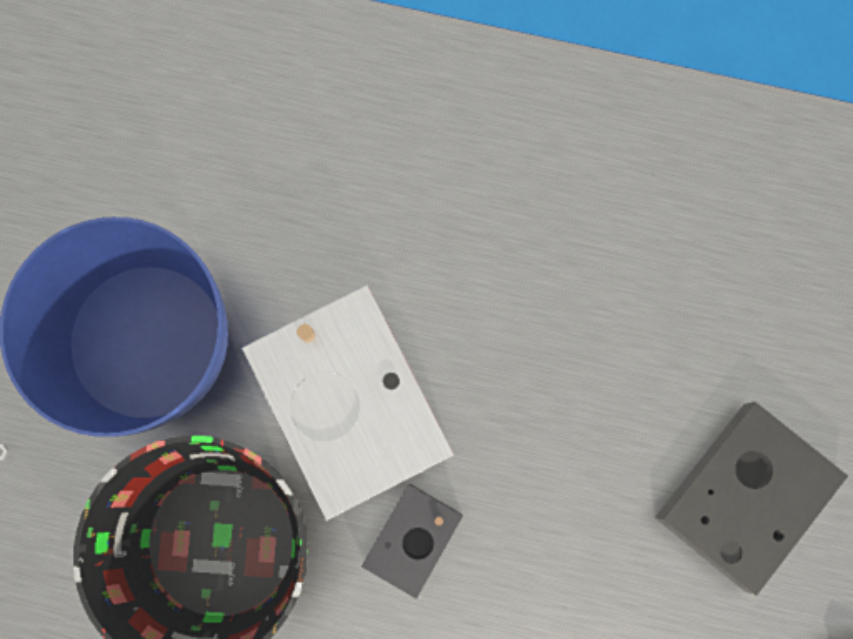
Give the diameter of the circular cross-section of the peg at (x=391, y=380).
13 mm
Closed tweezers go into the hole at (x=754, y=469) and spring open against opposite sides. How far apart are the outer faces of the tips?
30 mm
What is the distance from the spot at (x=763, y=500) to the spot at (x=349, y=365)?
348 mm
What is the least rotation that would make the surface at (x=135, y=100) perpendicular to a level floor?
90 deg
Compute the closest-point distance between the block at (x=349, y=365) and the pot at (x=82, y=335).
12 mm
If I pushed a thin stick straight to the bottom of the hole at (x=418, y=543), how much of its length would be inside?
38 mm
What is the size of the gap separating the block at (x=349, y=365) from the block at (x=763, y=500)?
174 mm
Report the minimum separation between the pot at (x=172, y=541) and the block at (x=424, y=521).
44 mm
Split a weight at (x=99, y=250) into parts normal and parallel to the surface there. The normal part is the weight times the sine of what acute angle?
10 deg
